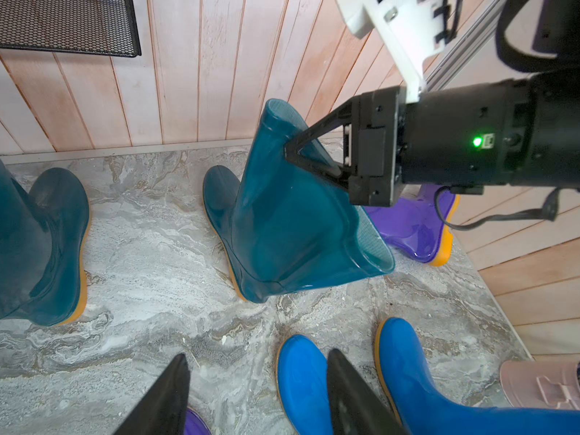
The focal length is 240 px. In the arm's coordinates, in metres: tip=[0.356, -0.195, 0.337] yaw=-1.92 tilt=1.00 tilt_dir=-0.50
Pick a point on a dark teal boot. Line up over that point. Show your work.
Dark teal boot: at (0, 239)
Going straight down, the gripper lands at: (208, 368)
Offset right in the image ≈ -0.191 m
Offset up in the image ≈ 0.086 m
Image right, in the arm's axes = (cos(yaw), sin(yaw)) = (cos(-1.92), sin(-1.92)) = (-0.342, -0.940)
Image up, in the arm's axes = (-sin(yaw), cos(yaw)) = (0.940, -0.342)
Move = offset right × image right + offset up × image up = -0.191 × (-0.342, -0.940) + 0.086 × (0.940, -0.342) = (0.146, 0.150) m
New position = tip + move = (0.356, -0.195) + (0.146, 0.150) = (0.502, -0.045) m
Distance to move = √(0.146² + 0.150²) = 0.209 m
Lined up already (within 0.02 m)? 0.209 ≥ 0.02, so no
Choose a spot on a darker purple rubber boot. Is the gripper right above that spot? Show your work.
Darker purple rubber boot: at (195, 420)
Going straight down, the gripper lands at: (208, 368)
Offset right in the image ≈ -0.013 m
Offset up in the image ≈ -0.056 m
Image right, in the arm's axes = (cos(yaw), sin(yaw)) = (cos(-1.92), sin(-1.92)) = (-0.342, -0.940)
Image up, in the arm's axes = (-sin(yaw), cos(yaw)) = (0.940, -0.342)
Move = offset right × image right + offset up × image up = -0.013 × (-0.342, -0.940) + (-0.056) × (0.940, -0.342) = (-0.048, 0.031) m
New position = tip + move = (0.356, -0.195) + (-0.048, 0.031) = (0.308, -0.164) m
Distance to move = √((-0.048)² + 0.031²) = 0.057 m
Lined up (within 0.02 m)? 0.057 ≥ 0.02, so no
